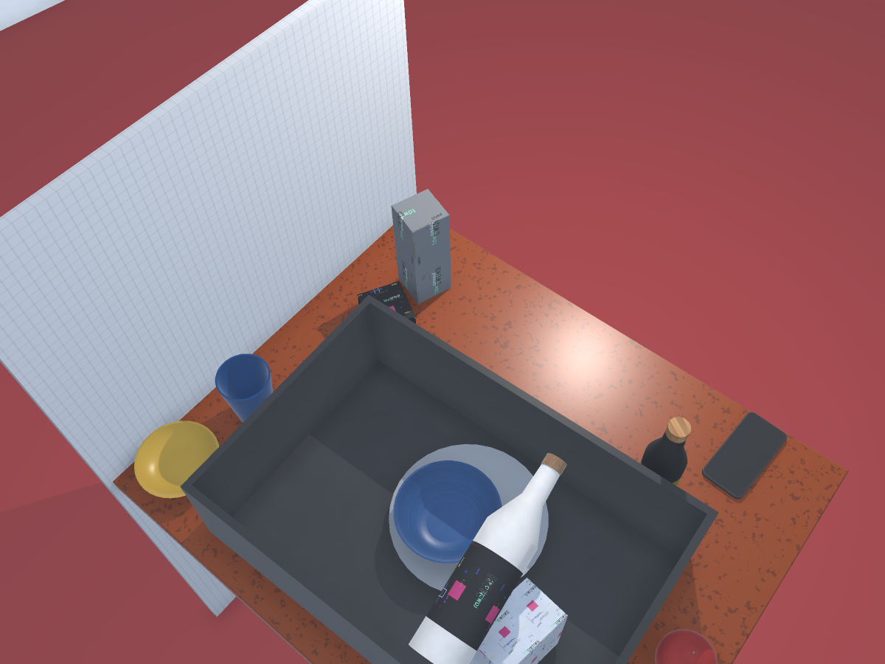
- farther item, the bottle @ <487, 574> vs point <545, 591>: Point <545, 591>
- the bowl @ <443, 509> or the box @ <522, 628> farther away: The bowl
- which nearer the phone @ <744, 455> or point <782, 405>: The phone @ <744, 455>
